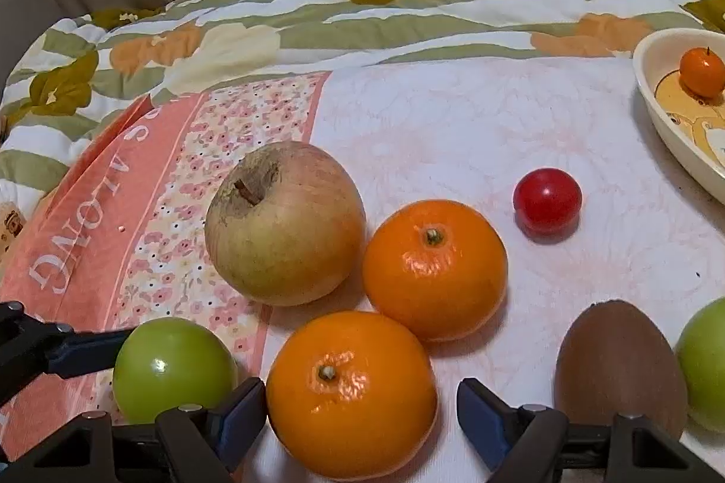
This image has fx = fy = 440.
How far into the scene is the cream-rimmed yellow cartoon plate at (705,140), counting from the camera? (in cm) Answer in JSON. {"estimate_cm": 20.3}
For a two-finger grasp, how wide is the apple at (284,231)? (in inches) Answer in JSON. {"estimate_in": 2.7}
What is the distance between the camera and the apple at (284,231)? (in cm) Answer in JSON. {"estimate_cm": 16.8}
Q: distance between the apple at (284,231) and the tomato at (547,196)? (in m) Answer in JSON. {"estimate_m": 0.120}
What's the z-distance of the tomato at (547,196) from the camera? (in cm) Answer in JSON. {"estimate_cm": 18.8}
